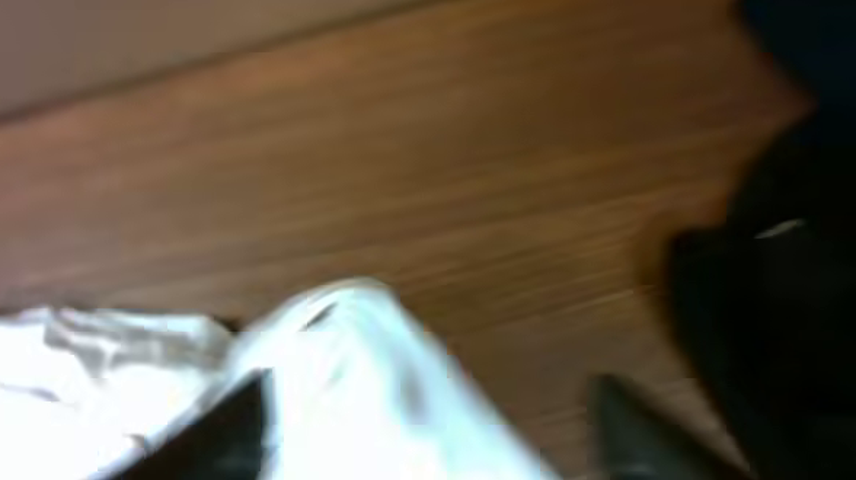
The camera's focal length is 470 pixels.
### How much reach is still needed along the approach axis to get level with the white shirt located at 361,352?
8.6 centimeters

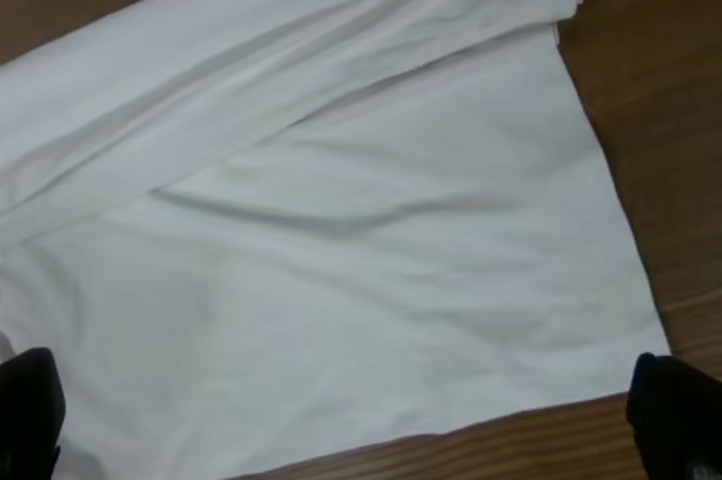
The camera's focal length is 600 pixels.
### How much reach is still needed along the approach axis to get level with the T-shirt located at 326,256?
24.8 centimeters

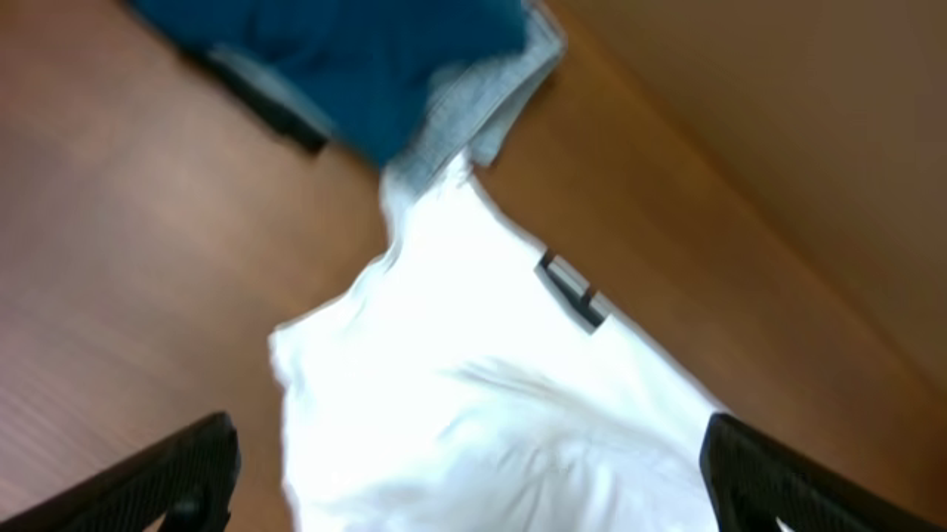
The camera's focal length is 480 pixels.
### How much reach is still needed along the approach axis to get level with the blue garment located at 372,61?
29.9 centimeters

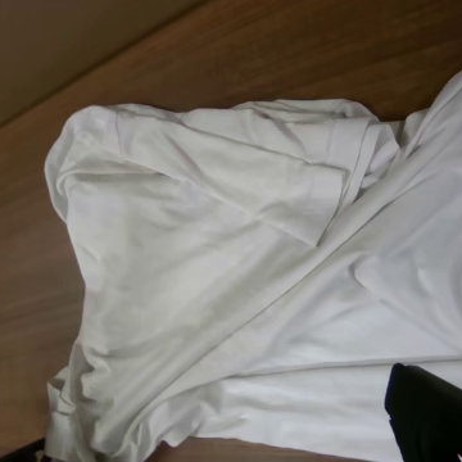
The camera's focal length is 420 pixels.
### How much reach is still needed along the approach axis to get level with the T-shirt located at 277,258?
21.4 centimeters

